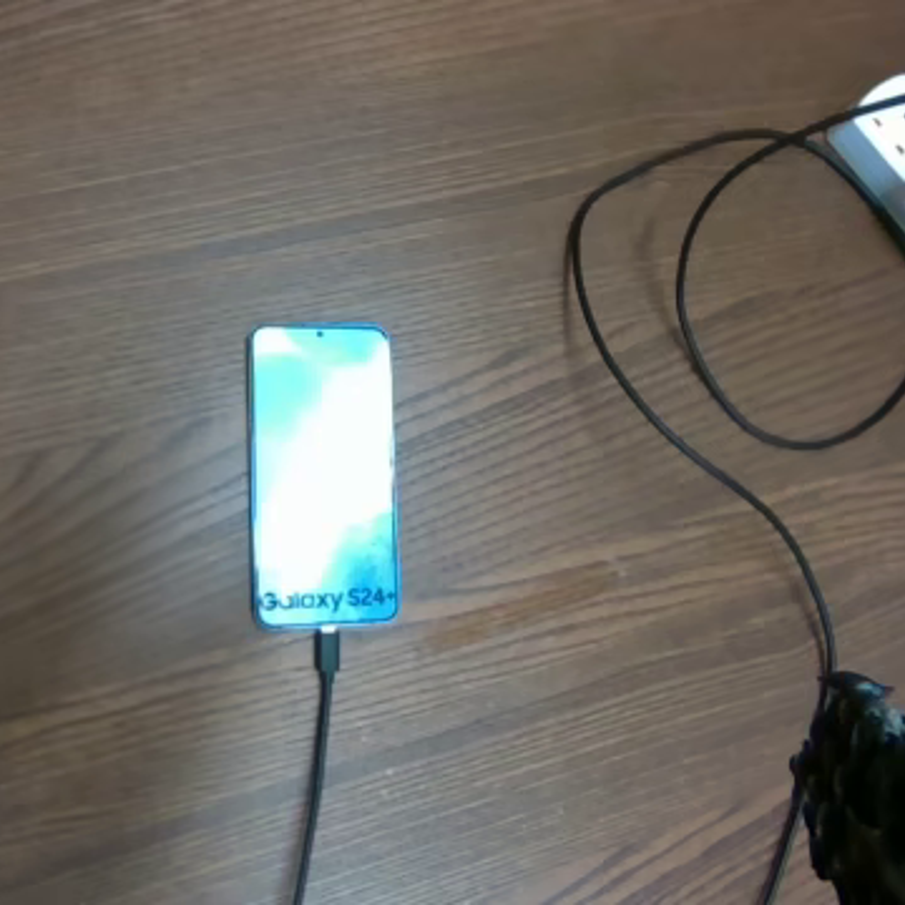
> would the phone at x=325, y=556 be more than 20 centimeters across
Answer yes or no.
No
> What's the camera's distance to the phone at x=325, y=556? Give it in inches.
About 16.7 inches.
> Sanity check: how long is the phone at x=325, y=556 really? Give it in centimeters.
I make the phone at x=325, y=556 about 15.8 centimeters.
